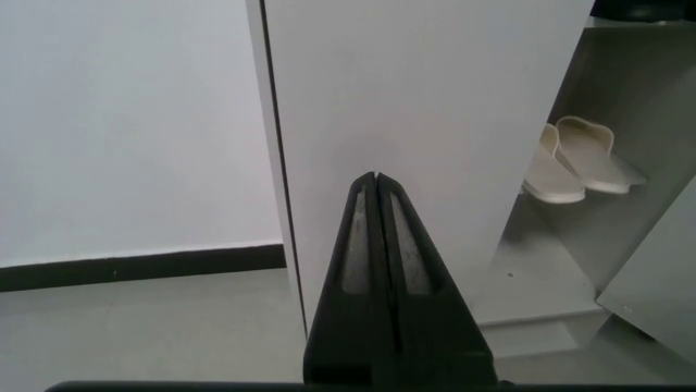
I'd like to know the distance between the point at x=526, y=90 and the point at x=637, y=145. [centimeters] A rough figure will do.

They're about 30 cm apart.

I'd like to know the distance between the point at x=164, y=133 and the point at x=151, y=247. [centimeters] A rough figure will do.

They're about 25 cm apart.

I'd like to know the distance between the point at x=274, y=125 and the point at x=121, y=89. [centimeters] A rough figure will do.

They're about 36 cm apart.

